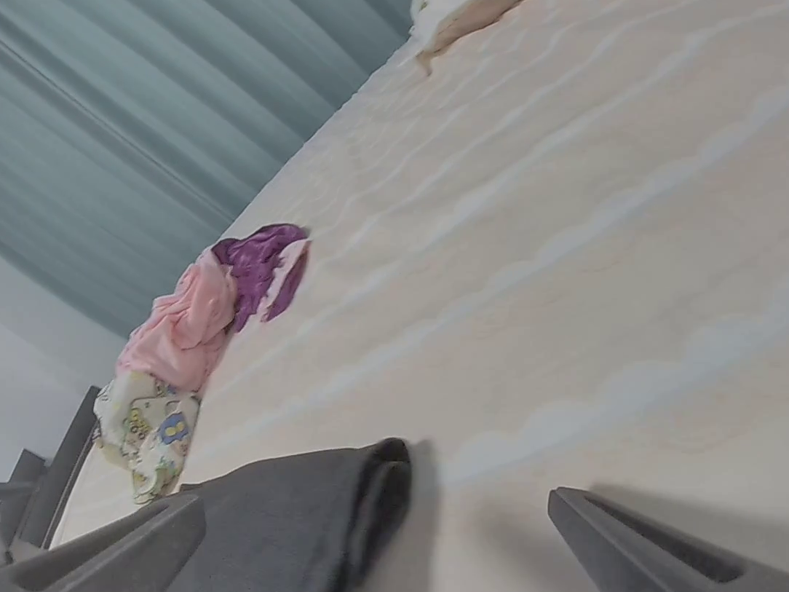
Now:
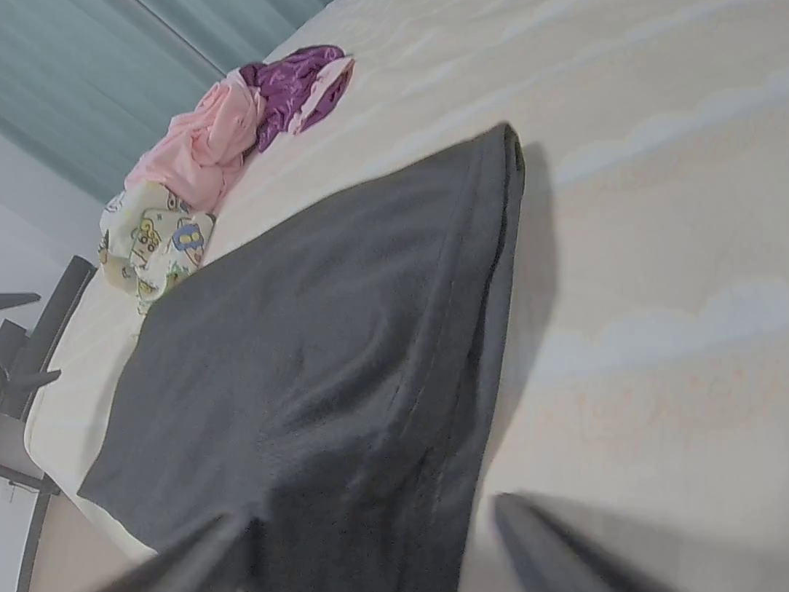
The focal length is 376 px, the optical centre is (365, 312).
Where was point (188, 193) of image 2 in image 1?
[174, 376]
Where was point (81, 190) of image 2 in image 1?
[95, 321]
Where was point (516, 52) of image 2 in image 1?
[436, 270]
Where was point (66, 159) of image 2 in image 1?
[78, 292]
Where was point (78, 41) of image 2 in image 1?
[81, 183]
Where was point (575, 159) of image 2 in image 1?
[470, 453]
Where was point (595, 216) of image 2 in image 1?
[476, 538]
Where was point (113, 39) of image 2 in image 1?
[113, 181]
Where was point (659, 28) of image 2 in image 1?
[574, 243]
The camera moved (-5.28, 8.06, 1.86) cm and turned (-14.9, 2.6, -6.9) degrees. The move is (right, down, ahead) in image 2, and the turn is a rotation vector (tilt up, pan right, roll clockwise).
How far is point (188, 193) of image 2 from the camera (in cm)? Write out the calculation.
Match in image 1: (174, 376)
Lens distortion: too large to triangulate
Depth ≈ 42.0 cm
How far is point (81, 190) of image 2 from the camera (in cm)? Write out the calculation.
Match in image 1: (95, 321)
Lens distortion: too large to triangulate
Depth ≈ 233.2 cm
